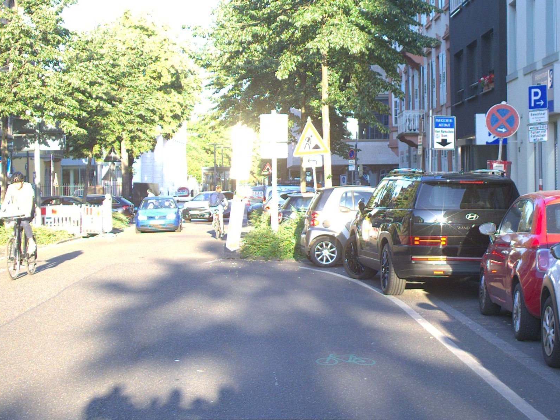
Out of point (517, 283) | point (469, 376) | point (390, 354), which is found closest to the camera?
point (469, 376)

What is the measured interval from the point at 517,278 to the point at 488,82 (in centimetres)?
2326

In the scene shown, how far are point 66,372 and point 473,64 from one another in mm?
31860

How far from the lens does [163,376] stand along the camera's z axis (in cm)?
985

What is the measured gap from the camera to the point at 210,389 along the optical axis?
926cm

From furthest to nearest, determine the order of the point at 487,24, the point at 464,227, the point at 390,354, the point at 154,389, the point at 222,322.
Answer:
the point at 487,24 → the point at 464,227 → the point at 222,322 → the point at 390,354 → the point at 154,389

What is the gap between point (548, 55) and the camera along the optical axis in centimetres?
2909

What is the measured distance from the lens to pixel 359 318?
14072 mm

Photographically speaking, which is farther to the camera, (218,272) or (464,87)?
(464,87)

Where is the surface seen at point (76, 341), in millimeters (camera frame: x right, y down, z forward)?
(-2051, 1312, 12098)

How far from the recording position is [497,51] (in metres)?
35.4

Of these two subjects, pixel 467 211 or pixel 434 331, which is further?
pixel 467 211

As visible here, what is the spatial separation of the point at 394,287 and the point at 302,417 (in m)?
8.96

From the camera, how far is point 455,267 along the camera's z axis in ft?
51.4

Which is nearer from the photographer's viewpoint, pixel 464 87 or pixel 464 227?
pixel 464 227

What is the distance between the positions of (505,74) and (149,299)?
849 inches

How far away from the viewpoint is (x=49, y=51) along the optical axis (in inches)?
1423

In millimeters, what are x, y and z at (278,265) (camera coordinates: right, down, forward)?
(-28, 1093, 23637)

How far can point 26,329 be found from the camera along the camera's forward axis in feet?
42.9

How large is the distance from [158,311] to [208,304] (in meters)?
1.00

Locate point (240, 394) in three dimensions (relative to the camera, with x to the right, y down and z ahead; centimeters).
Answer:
(-29, 138, 906)

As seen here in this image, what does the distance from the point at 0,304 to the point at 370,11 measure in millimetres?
13720

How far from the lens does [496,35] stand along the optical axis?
3496 cm
